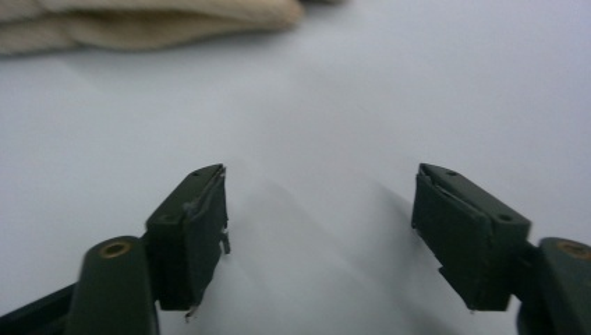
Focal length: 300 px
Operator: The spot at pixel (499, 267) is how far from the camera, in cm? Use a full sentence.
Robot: The distance between the lens and the spot at pixel (499, 267) is 6.4 centimetres.
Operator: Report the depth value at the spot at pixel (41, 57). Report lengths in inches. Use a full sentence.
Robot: The spot at pixel (41, 57) is at a depth of 6.1 inches.
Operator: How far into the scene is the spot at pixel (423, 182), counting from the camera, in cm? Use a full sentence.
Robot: The depth of the spot at pixel (423, 182) is 9.0 centimetres.
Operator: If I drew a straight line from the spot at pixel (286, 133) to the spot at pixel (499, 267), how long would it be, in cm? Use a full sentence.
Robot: The vector from the spot at pixel (286, 133) to the spot at pixel (499, 267) has a length of 9.0 centimetres.
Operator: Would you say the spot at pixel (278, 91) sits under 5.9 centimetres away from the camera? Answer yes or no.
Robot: No
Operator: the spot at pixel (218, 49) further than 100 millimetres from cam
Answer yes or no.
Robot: Yes
